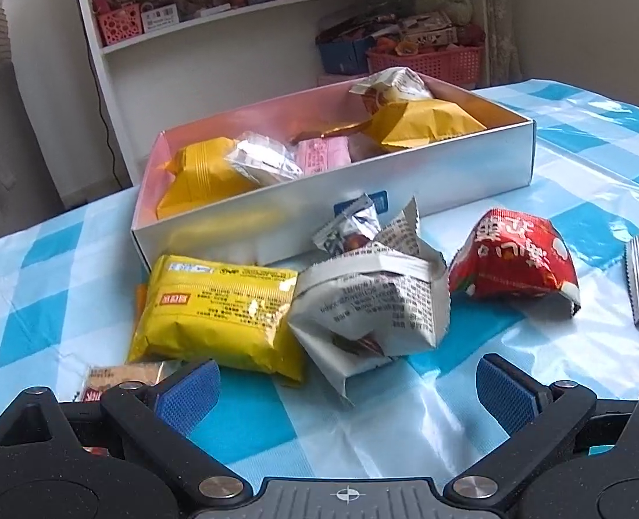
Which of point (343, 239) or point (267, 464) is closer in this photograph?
point (267, 464)

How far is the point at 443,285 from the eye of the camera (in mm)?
149

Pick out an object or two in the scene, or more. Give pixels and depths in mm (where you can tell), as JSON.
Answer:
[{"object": "small brown sweet", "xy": [117, 378]}, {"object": "red packet", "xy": [515, 261], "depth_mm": 168}, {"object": "yellow packet", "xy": [221, 308], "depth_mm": 182}, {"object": "crumpled grey packet", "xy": [378, 302], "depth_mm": 148}, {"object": "box", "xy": [349, 203], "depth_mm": 236}]

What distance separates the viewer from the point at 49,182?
0.956m

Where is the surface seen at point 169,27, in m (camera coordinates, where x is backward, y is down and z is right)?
(-0.910, -0.565, -0.376)

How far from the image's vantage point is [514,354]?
16.0cm

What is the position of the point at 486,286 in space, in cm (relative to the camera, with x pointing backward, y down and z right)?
(-17.9, 1.2, 7.2)

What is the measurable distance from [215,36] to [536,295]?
1.209m

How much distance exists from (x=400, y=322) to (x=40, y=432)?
11.1cm

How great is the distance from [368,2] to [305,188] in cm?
122.8

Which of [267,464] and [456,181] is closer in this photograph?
[267,464]

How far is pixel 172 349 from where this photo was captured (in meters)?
0.178

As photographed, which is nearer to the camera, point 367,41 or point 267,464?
point 267,464

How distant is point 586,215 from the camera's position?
0.744ft

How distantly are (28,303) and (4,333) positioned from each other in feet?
0.101

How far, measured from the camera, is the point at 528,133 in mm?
244

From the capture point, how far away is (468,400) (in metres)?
0.151

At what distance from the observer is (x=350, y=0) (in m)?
1.180
